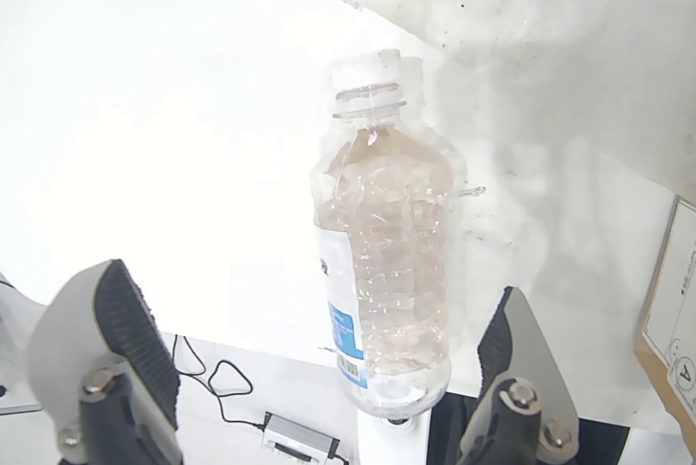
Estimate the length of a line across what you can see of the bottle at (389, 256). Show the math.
True span: about 19.0 cm
Edges: (370, 53), (405, 418)
Apparent span = sqrt((405 - 370)^2 + (418 - 53)^2) = 367 px
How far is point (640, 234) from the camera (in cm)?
17.9
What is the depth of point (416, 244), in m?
0.170
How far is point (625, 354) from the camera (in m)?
0.212
